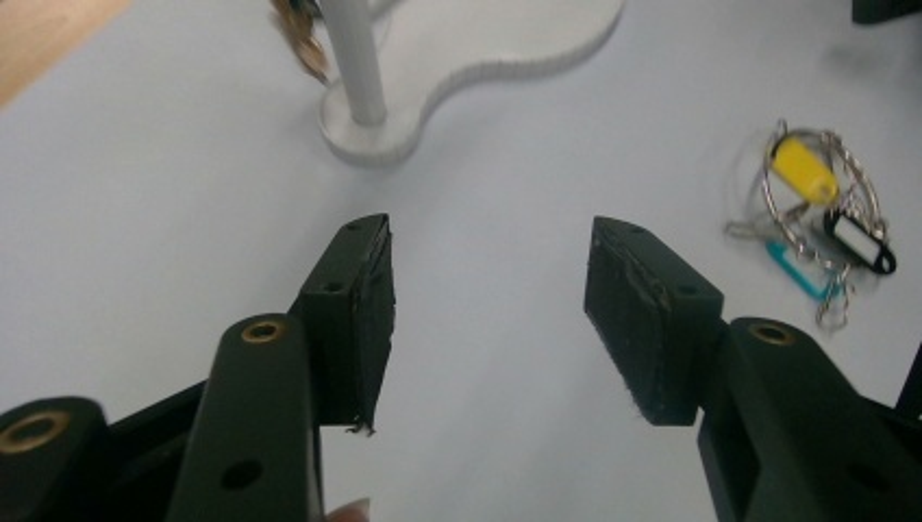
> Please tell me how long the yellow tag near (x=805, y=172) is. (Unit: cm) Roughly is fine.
About 5 centimeters.
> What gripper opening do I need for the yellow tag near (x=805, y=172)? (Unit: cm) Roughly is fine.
I'd say 2 centimeters.
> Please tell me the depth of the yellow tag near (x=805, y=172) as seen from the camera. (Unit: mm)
Looks like 284 millimeters.
